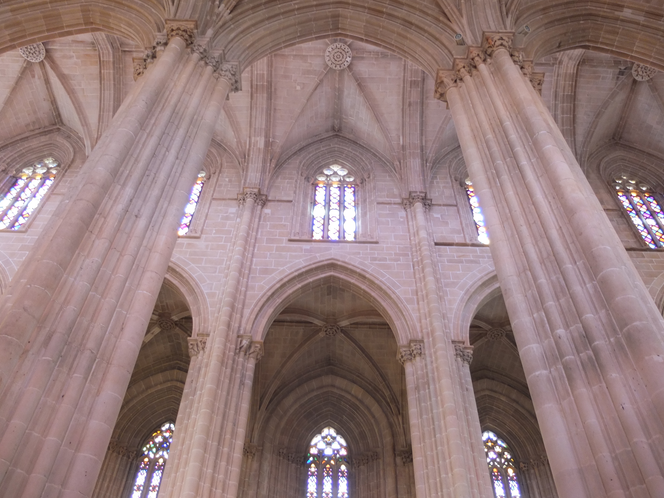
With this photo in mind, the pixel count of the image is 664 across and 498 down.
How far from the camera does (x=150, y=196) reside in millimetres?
6280

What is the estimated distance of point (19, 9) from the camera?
9192mm

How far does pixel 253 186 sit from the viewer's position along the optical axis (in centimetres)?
1432

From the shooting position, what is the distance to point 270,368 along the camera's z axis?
49.5 feet

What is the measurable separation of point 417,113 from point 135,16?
8658 millimetres

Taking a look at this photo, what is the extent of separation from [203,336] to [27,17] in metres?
6.62

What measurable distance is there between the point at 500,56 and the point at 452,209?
21.1 ft

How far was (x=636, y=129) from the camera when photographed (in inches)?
649

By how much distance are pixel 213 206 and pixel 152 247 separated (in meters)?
8.35

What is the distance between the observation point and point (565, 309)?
205 inches

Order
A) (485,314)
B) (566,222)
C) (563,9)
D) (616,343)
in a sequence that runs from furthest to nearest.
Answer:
(485,314), (563,9), (566,222), (616,343)

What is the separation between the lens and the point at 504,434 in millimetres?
15712

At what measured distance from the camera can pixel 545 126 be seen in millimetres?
6799

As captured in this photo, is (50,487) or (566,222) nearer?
(50,487)

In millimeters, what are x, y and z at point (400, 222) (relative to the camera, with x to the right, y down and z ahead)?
(1816, -688, 14061)

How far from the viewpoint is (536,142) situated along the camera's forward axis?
666 cm

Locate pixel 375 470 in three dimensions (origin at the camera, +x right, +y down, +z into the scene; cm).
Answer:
(114, 589, 1413)

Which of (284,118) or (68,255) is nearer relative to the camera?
(68,255)

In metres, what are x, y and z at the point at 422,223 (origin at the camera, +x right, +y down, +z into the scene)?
(2.29, -0.65, 13.47)

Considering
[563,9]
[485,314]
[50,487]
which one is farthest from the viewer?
[485,314]

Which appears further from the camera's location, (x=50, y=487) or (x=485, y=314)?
(x=485, y=314)

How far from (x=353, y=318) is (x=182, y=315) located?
14.8 ft

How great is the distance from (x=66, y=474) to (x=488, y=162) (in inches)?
235
